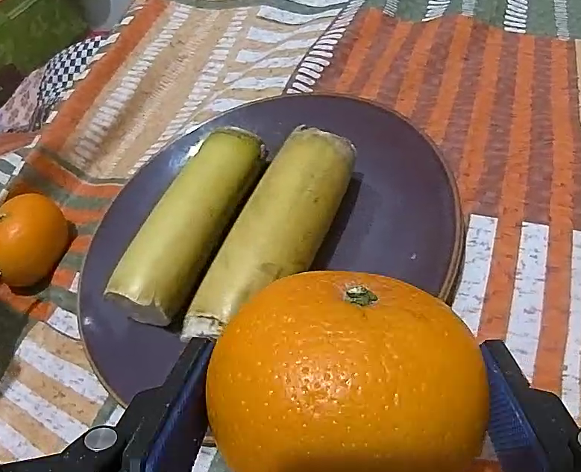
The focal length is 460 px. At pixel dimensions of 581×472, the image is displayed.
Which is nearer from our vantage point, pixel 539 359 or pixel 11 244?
pixel 539 359

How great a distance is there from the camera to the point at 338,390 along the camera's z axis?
0.08m

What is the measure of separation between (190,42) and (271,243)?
270mm

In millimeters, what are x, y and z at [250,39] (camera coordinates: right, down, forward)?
(-37, -163, 360)

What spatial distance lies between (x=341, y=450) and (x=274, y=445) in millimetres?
13

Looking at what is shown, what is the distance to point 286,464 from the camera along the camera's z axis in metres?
0.09

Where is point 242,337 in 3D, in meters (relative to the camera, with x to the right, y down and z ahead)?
(-0.011, 0.022, 0.099)

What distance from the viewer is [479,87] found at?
10.16 inches

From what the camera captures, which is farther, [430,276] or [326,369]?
[430,276]

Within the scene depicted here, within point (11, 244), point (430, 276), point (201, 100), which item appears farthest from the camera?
point (201, 100)

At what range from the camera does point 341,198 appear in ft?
0.70

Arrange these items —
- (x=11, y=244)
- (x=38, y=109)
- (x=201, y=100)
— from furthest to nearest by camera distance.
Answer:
(x=38, y=109)
(x=201, y=100)
(x=11, y=244)

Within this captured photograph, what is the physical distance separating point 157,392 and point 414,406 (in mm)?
54

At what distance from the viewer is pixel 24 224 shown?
0.26 meters

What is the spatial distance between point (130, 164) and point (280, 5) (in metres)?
0.19

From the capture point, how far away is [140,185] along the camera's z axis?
26.5 cm

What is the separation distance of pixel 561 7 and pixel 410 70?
0.15 meters

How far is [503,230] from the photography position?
0.617 ft

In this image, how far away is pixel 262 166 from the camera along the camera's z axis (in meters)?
0.24

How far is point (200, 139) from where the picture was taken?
275 mm

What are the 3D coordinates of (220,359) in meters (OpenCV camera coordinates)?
(-0.016, 0.027, 0.100)

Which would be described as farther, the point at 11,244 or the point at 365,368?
the point at 11,244

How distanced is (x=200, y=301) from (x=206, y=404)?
8.0 centimetres
